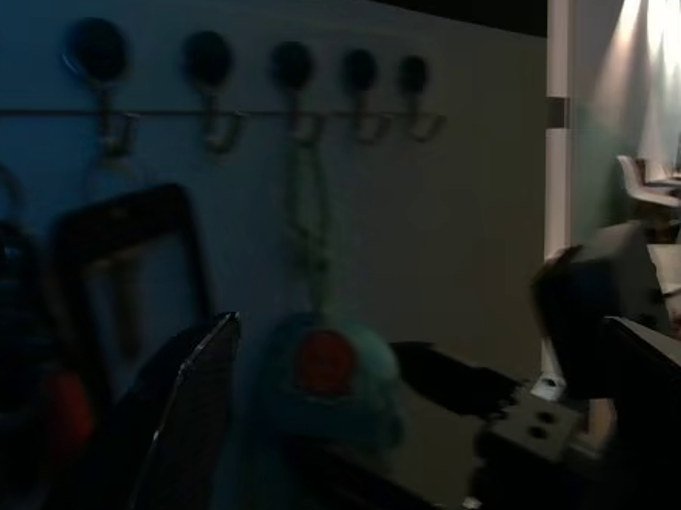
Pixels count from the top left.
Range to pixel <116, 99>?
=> 0.187 m.
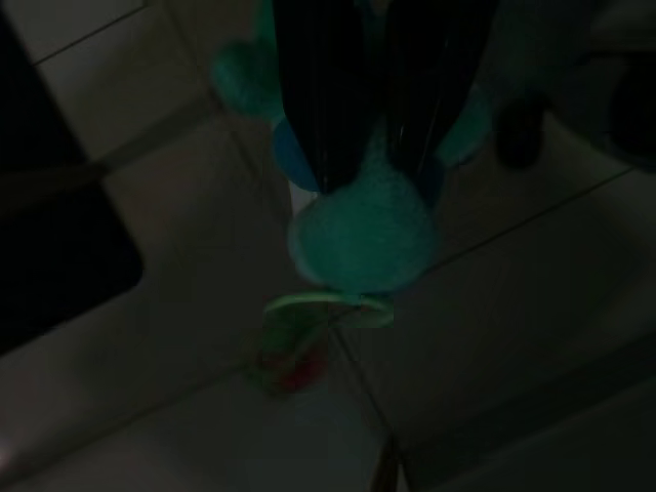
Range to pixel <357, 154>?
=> 0.085 m.
